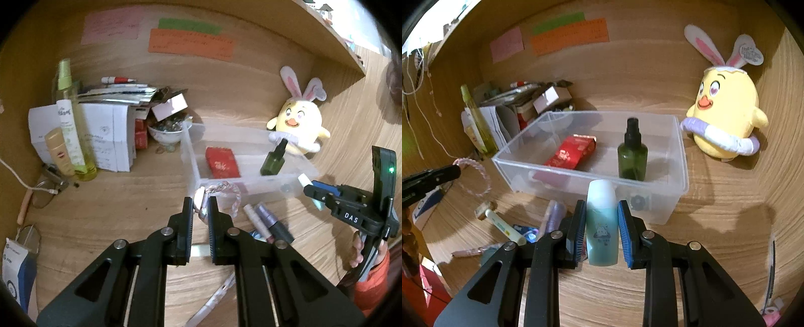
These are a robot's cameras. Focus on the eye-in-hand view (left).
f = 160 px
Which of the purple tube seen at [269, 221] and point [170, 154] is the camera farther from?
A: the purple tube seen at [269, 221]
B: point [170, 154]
B
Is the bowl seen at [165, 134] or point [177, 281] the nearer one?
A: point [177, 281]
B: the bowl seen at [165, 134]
A
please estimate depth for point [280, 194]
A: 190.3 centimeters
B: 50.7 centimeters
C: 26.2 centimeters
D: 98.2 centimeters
C
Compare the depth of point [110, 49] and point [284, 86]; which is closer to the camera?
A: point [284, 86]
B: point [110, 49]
B
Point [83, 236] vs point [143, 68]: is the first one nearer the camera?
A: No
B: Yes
B
